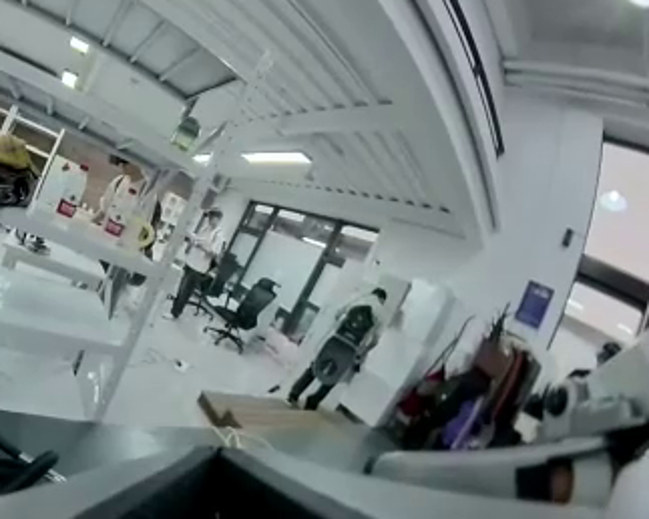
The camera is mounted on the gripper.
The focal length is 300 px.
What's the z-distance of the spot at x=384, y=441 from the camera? approximately 2.82 m
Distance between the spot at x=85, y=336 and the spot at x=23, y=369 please approximately 0.65 m
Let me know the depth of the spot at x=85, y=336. approximately 0.85 m
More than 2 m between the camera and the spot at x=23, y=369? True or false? false
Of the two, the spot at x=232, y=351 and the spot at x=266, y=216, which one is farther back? the spot at x=266, y=216
